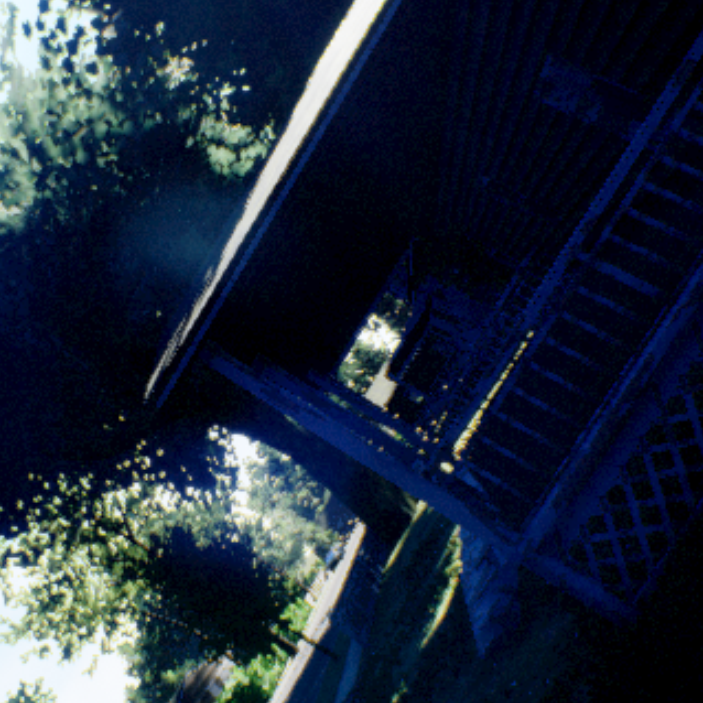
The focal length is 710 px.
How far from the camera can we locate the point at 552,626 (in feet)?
26.8

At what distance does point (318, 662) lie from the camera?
31.3 m

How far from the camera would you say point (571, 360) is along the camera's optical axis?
34.0 feet

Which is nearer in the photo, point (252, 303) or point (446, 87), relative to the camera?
point (252, 303)

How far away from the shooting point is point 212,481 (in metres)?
36.6

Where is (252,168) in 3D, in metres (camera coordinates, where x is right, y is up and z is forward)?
(-3.74, 6.72, 25.61)

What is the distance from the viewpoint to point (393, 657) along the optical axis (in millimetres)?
15574

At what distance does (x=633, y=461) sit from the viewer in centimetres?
905

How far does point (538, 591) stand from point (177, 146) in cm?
1767

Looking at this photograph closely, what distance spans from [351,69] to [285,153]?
4.42ft

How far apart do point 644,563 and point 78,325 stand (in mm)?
27803

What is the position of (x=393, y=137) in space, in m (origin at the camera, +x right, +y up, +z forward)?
(0.48, 2.85, 9.67)

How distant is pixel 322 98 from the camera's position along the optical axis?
672 centimetres

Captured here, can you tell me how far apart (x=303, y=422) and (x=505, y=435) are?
592cm

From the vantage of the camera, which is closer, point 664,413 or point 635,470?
point 664,413

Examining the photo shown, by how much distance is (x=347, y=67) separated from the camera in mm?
6328

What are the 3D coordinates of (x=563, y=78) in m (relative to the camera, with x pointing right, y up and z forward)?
(4.49, 6.07, 16.82)

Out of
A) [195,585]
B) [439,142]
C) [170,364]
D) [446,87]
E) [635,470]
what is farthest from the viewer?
[195,585]

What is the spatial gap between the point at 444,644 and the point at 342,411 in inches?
200

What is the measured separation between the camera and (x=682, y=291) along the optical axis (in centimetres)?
662

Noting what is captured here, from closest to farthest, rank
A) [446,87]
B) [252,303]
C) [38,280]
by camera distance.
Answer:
[252,303] → [446,87] → [38,280]

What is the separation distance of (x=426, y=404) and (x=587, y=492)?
5566 cm

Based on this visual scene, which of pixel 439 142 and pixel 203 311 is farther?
pixel 439 142
